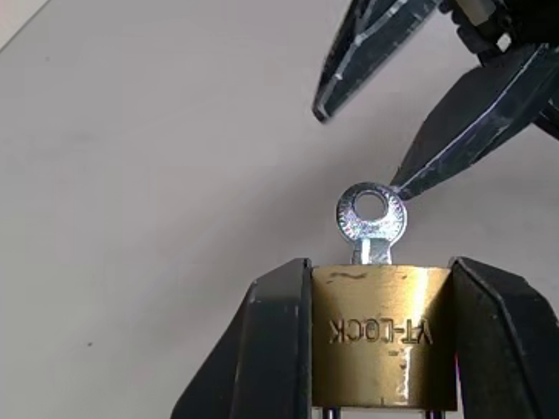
How far is the surface at 482,332 from me, looking through this camera? A rough figure will do.
=> 3 inches
Which lies at the greater depth: the surface at 555,77 or the surface at 49,146?
=> the surface at 49,146
How much further from the camera does the surface at 122,122 appear to be than the surface at 530,37? A rough figure will do.
=> 8 inches
What distance separates the surface at 522,115 from the surface at 482,332? A rough figure will do.
=> 3 inches
